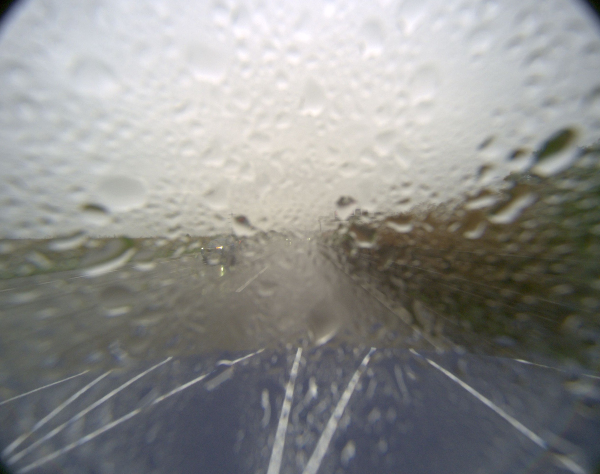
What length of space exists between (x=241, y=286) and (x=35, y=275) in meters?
12.6

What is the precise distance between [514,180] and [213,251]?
35884mm

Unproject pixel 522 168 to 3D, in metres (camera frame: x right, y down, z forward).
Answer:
(27.47, -8.47, 26.78)

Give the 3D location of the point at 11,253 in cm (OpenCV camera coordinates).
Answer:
(-1849, 105, 1391)

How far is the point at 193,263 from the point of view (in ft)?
50.4

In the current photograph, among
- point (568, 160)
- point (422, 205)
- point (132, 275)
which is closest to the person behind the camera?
point (422, 205)

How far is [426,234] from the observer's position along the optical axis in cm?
611

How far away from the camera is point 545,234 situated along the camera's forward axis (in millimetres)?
3137

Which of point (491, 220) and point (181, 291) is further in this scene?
point (181, 291)

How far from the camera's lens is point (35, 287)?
8429mm

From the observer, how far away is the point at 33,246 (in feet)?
53.7

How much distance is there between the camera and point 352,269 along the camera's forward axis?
10309 millimetres

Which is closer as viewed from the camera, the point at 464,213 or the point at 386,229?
the point at 464,213

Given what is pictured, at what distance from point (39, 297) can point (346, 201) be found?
189 feet

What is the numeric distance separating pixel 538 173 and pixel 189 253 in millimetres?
41671

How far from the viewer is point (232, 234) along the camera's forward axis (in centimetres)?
5734

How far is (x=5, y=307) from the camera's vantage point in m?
5.82

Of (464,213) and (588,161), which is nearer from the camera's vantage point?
(464,213)

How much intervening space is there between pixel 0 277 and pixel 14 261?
12.8 ft

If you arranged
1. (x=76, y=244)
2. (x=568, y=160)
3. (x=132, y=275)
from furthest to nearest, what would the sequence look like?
(x=568, y=160) > (x=76, y=244) > (x=132, y=275)

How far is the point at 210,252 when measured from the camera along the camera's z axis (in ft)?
57.1

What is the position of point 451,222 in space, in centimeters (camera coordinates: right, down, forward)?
(369, -34, 529)

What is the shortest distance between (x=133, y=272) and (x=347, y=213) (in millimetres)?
53398
